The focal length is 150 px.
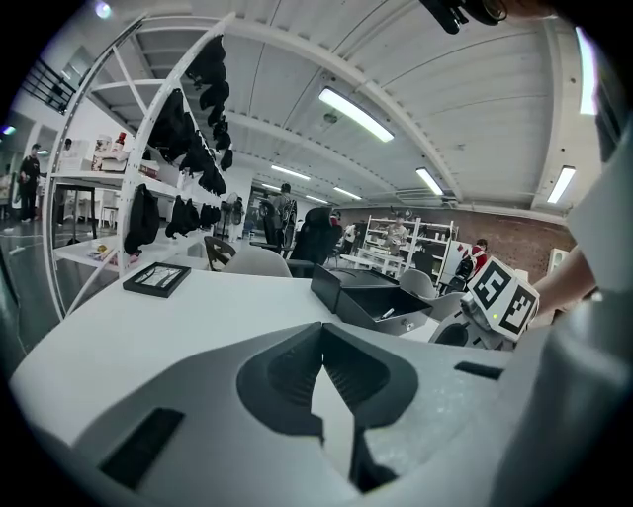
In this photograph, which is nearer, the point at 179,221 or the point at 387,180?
the point at 179,221

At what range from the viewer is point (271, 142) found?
300.1 centimetres

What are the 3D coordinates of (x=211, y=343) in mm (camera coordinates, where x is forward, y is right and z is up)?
(163, -149, -129)

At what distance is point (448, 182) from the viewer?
2463 millimetres

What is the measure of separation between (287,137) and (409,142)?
233.0cm

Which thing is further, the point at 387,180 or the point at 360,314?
the point at 387,180

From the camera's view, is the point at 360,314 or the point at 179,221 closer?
the point at 360,314

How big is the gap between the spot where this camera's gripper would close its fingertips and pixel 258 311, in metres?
0.218

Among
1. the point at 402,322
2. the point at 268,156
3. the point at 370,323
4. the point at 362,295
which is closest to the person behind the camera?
the point at 370,323

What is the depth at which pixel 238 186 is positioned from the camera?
12.962 ft

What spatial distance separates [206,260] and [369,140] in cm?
348.1

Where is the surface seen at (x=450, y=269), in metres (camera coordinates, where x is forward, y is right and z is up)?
(2.878, 3.177, -0.454)

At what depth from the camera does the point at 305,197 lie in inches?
181.63

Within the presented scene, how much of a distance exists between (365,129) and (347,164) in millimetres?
1228

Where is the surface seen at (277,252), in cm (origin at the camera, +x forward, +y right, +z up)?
(137.5, -38.2, -1.0)

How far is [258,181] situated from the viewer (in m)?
4.218

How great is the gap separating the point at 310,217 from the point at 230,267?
0.833 metres

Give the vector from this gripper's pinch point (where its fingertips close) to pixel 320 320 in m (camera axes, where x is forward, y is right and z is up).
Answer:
(0.183, -0.002, -0.091)

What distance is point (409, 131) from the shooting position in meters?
1.586

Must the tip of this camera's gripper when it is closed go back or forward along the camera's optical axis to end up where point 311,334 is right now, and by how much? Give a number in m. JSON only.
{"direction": "back", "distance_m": 0.020}

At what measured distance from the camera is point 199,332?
17.2 centimetres

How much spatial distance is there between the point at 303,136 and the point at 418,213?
382.3cm

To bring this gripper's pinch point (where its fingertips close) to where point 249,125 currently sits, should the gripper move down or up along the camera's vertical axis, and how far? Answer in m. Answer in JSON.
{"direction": "up", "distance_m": 2.446}

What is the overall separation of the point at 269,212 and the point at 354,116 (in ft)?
5.350

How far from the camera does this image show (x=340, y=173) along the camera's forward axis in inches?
158.85

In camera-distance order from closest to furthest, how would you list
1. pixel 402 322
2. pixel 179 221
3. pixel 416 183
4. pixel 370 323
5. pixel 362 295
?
pixel 370 323, pixel 402 322, pixel 362 295, pixel 179 221, pixel 416 183

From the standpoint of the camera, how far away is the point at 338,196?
15.534 feet
